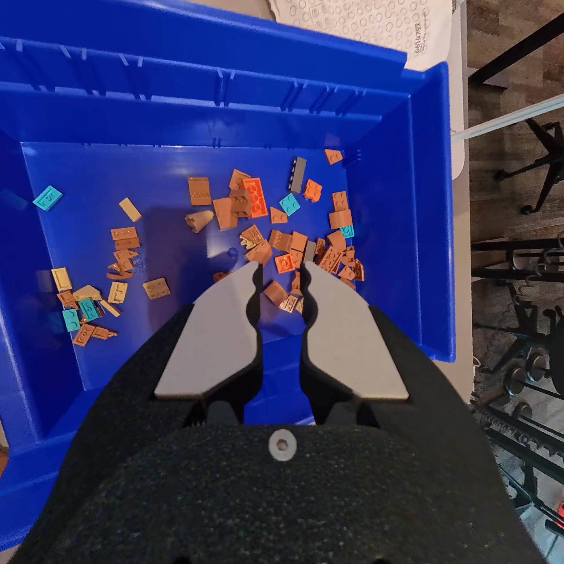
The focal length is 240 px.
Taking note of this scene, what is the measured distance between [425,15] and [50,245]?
1.239ft

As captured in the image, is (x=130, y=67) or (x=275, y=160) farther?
(x=275, y=160)

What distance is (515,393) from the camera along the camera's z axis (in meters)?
1.852

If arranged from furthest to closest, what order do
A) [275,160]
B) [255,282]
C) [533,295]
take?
[533,295], [275,160], [255,282]

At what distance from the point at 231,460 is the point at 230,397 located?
0.022 meters

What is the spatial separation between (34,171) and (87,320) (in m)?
0.110

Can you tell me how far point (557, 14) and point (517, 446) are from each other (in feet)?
10.044

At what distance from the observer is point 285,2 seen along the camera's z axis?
204 mm

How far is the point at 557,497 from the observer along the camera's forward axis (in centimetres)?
215.8

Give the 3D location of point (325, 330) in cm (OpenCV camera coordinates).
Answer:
(1.5, 1.7, 8.3)

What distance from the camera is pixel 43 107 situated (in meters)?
0.136

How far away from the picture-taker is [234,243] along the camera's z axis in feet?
0.708

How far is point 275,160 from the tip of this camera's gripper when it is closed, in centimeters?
13.1

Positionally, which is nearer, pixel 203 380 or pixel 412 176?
pixel 203 380

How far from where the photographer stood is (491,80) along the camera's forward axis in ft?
4.851

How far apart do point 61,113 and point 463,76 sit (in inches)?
16.76

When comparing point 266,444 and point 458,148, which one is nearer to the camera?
point 266,444

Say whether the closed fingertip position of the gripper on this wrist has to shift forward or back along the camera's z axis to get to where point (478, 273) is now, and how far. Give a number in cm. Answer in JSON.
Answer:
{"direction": "forward", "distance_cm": 143.2}

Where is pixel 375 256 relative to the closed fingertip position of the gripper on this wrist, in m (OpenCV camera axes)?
(0.093, -0.016, 0.091)

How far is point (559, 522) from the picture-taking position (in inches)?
63.94

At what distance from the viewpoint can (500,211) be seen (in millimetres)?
1671

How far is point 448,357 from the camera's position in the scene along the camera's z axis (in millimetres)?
184

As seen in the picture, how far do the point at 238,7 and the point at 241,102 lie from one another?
122 millimetres

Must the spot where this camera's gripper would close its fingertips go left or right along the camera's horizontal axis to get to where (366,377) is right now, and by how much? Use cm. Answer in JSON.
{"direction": "right", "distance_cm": 2.4}

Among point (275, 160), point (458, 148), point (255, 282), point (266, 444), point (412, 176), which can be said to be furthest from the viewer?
point (458, 148)

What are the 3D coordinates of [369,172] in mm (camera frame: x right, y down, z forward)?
(83, -103, 222)

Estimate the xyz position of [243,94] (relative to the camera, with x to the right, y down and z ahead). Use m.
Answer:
(-0.025, -0.120, 0.152)
